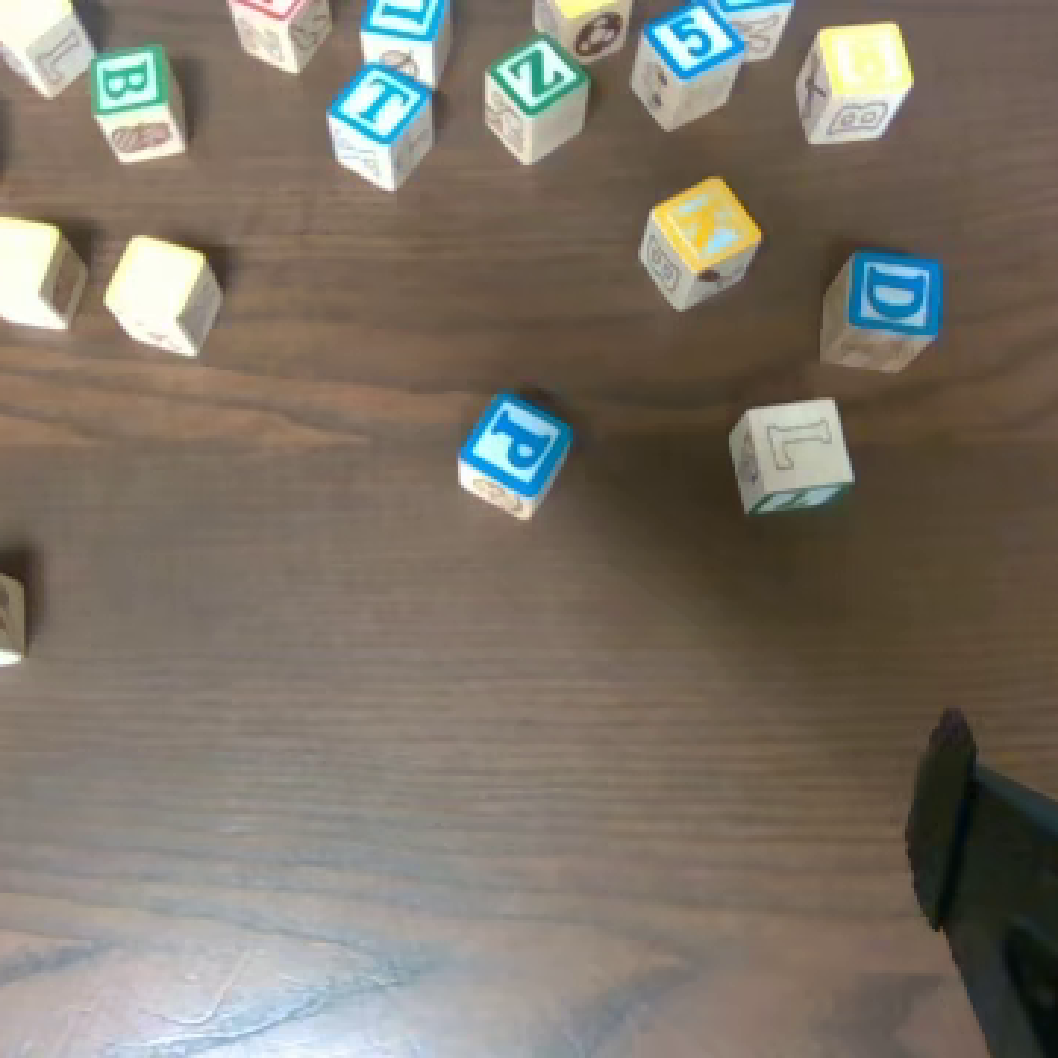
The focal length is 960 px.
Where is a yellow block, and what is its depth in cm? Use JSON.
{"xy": [709, 230], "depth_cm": 34.1}
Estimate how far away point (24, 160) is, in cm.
40.6
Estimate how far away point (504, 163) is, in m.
0.389
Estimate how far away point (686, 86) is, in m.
0.362
